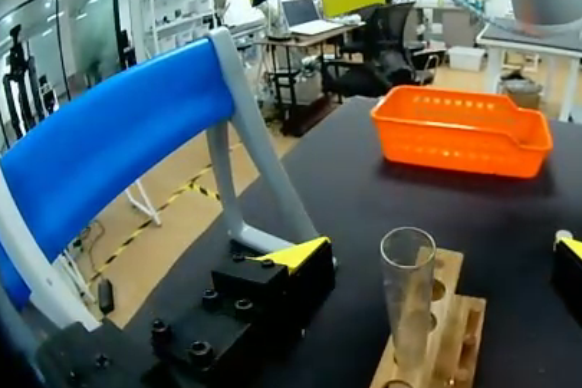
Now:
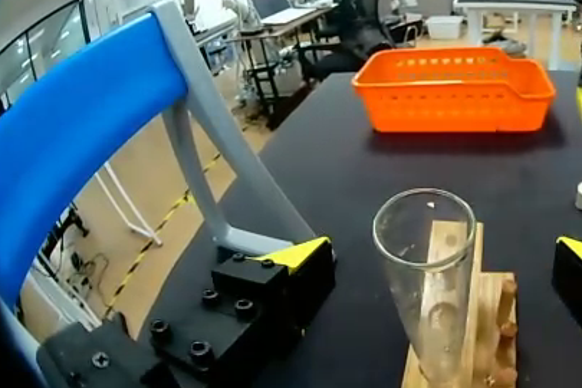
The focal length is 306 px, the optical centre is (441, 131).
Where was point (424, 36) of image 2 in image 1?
[445, 65]
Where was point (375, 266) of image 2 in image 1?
[370, 277]
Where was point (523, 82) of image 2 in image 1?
[524, 133]
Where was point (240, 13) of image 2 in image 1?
[269, 16]
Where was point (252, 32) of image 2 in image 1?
[279, 38]
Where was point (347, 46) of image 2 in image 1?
[368, 66]
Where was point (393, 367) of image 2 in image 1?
[372, 361]
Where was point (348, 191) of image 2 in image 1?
[355, 209]
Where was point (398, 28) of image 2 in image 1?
[421, 55]
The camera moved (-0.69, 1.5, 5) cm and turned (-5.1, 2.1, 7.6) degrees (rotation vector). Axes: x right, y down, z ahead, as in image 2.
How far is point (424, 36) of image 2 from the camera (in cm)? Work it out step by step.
Match in image 1: (445, 65)
Lens distortion: small
Corrected for the turn = (445, 65) rotated by (5.1, -2.1, -7.6) degrees = (423, 37)
Parallax in x = 423 − 424 = -1 px, too small to triangulate
Depth ≈ 369.5 cm
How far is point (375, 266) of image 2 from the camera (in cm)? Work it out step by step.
Match in image 1: (370, 277)
Lens distortion: too large to triangulate
Depth ≈ 27.2 cm
